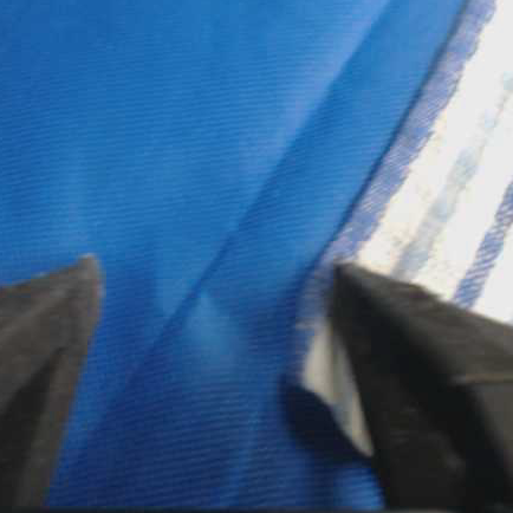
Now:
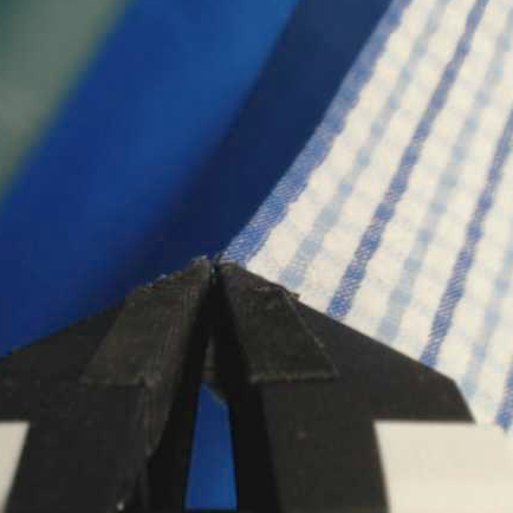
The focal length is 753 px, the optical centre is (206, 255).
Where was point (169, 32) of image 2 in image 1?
out of view
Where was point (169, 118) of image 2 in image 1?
out of view
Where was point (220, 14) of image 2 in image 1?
out of view
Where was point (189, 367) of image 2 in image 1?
on the gripper
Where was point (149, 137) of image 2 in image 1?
out of view
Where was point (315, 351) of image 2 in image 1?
on the gripper
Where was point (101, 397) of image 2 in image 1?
on the gripper
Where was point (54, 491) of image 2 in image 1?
on the gripper
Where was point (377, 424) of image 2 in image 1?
on the gripper
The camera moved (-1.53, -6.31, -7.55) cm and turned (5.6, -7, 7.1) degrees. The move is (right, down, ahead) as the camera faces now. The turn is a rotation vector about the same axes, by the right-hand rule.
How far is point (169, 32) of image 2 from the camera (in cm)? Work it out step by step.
In image 1: out of view, so can't triangulate
Depth ≈ 31.5 cm
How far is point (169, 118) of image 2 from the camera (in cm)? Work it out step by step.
In image 1: out of view, so can't triangulate
Depth ≈ 30.1 cm
